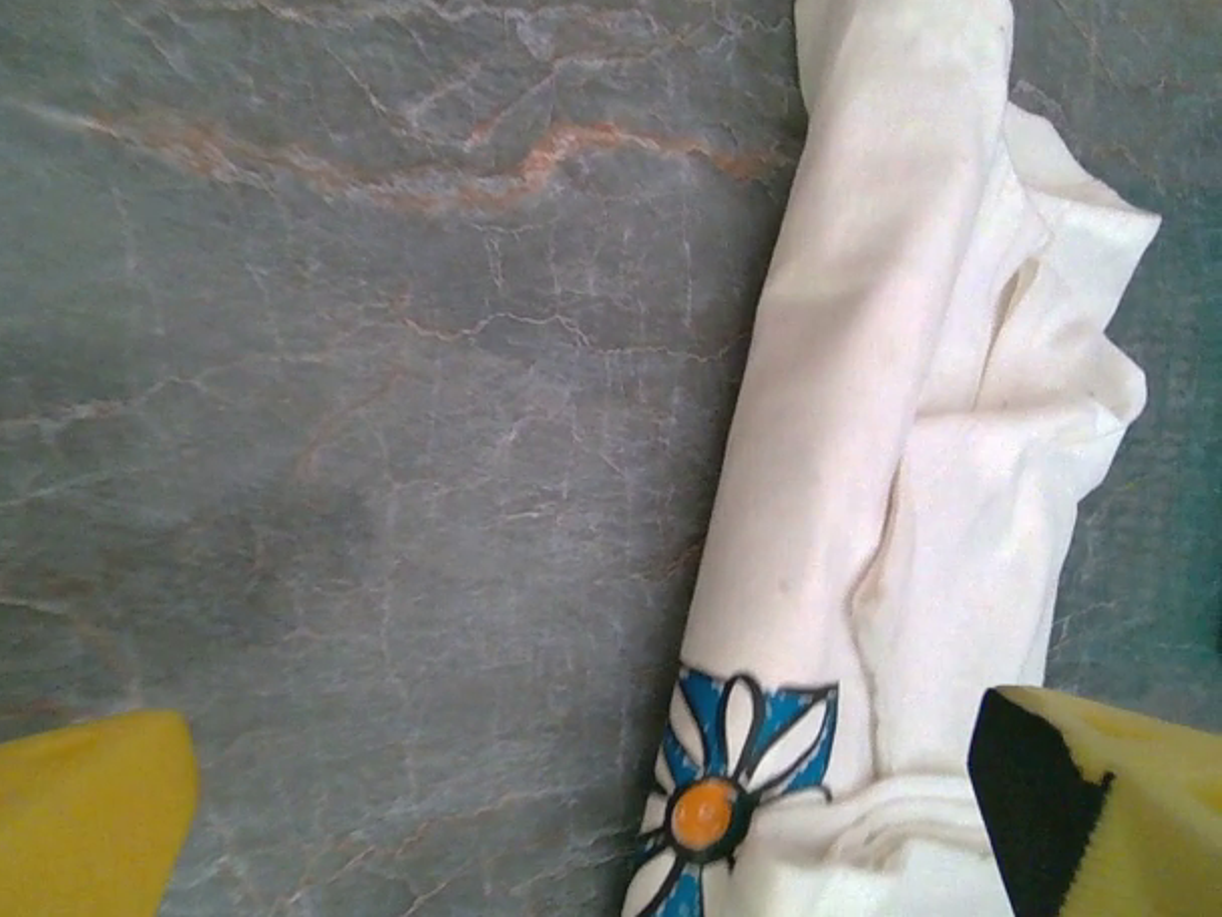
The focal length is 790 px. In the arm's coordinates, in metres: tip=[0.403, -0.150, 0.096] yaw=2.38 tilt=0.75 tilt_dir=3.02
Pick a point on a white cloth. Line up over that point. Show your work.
White cloth: at (1001, 405)
Going straight down, the gripper lands at: (345, 601)
Offset right in the picture ≈ 0.210 m
Offset up in the picture ≈ 0.036 m
Picture right, in the arm's axes = (cos(yaw), sin(yaw)) = (cos(2.38), sin(2.38)) = (-0.724, 0.690)
Picture up, in the arm's axes = (-sin(yaw), cos(yaw)) = (-0.690, -0.724)
Move = offset right * picture right + offset up * picture up = 0.210 * (-0.724, 0.690) + 0.036 * (-0.690, -0.724) = (-0.177, 0.119) m
New position = tip + move = (0.403, -0.150) + (-0.177, 0.119) = (0.226, -0.031) m
Distance to move = sqrt((-0.177)^2 + 0.119^2) = 0.213 m
Lined up already (within 0.02 m)? 0.213 >= 0.02, so no
